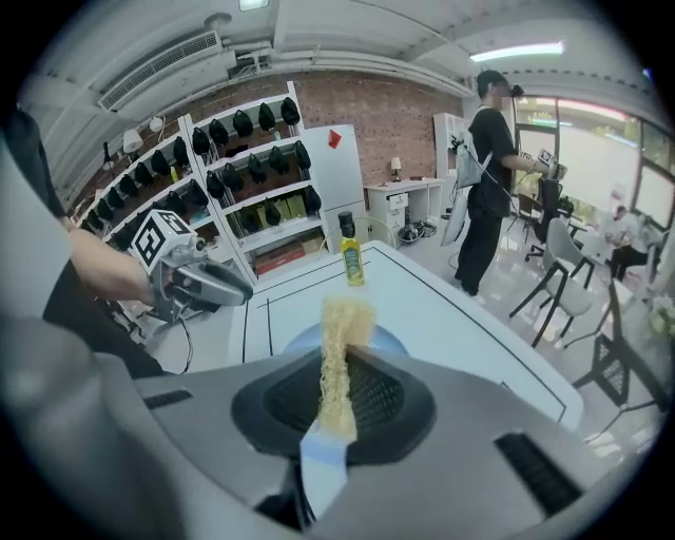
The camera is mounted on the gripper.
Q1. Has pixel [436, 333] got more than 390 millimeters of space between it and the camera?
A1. no

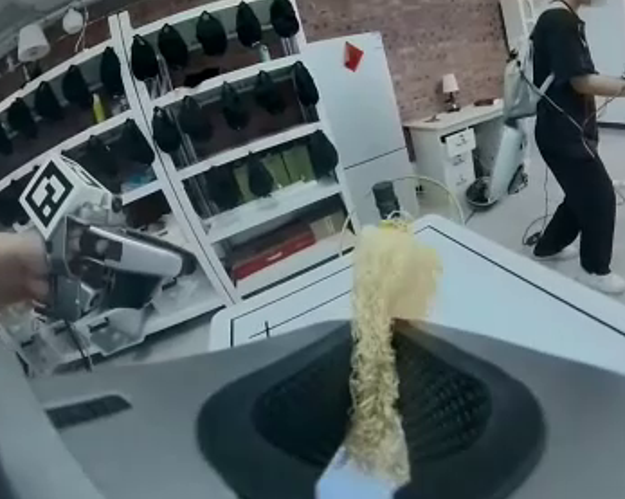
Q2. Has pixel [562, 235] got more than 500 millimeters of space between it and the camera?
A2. yes

